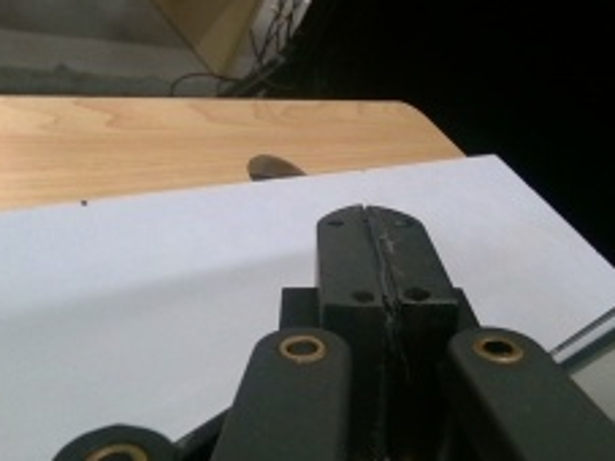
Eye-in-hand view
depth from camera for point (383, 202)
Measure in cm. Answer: It's about 39.0 centimetres away.
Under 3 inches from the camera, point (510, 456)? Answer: Yep
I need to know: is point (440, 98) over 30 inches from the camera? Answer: Yep
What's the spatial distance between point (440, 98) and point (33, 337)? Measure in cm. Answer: Close to 110.3 centimetres.
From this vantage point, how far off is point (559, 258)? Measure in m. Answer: Roughly 0.446 metres.
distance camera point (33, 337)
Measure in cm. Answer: It's 20.1 centimetres away.
